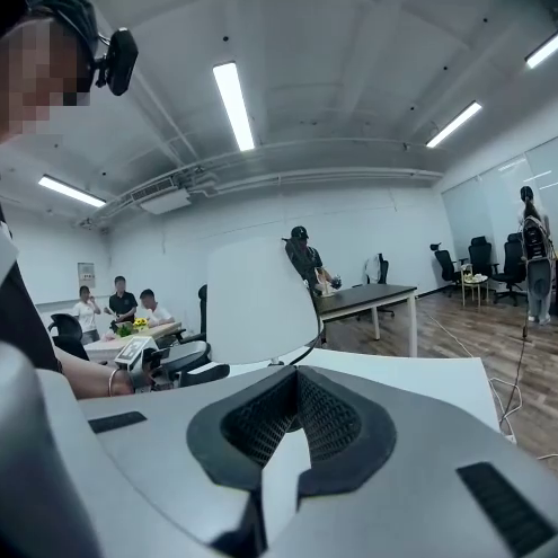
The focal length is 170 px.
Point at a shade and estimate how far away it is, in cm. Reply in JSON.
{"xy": [256, 299], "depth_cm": 24.5}
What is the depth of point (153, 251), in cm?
304.8
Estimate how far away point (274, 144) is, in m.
2.083
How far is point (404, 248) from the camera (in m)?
3.296
